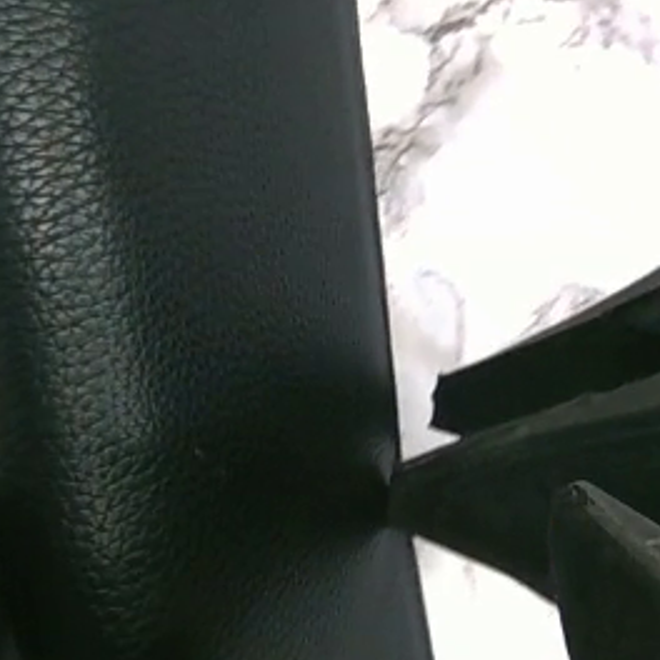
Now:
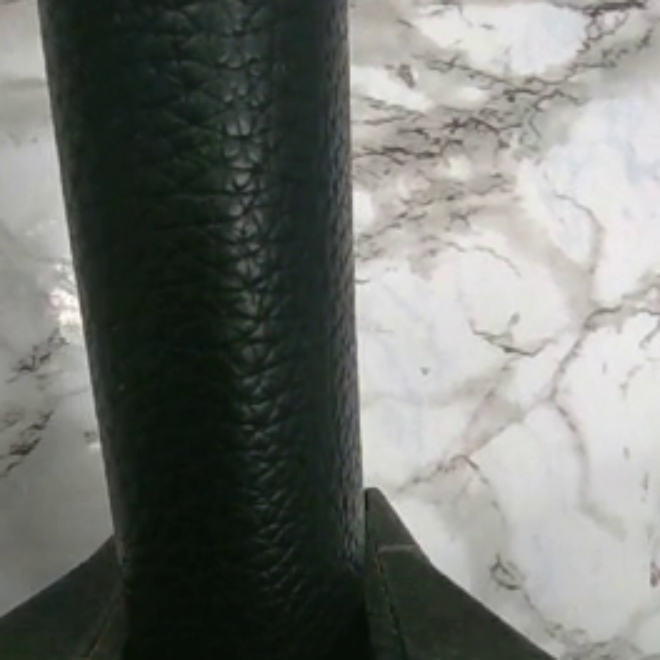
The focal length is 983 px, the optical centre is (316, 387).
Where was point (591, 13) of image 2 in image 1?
[431, 38]
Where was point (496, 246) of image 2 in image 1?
hidden
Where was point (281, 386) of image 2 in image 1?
moved
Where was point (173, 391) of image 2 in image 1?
moved
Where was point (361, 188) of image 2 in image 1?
hidden
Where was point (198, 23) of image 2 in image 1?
moved
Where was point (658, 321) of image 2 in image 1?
hidden
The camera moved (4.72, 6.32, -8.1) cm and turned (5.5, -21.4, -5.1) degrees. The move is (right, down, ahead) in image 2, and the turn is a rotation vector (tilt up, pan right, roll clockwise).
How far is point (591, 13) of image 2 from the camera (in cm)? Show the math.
Same point in image 1: (431, 38)
Lens distortion: small
Corrected for the turn = (431, 38) rotated by (-5.5, 21.4, 5.1) degrees = (861, 134)
Disparity in x = 861 - 591 = 270 px
Pixels from centre = 861 - 316 = 545 px
Depth = (focal length * move right - pixels from centre * move ahead) / disparity = (983 * 4.72 - 545 * (-8.1)) / 270 = (4639.76 - (-4414.5)) / 270 = 9054.26 / 270 = 33.5 cm
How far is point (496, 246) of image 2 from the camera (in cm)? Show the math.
Same point in image 1: hidden, so can't triangulate
Estimated depth ≈ 30.4 cm
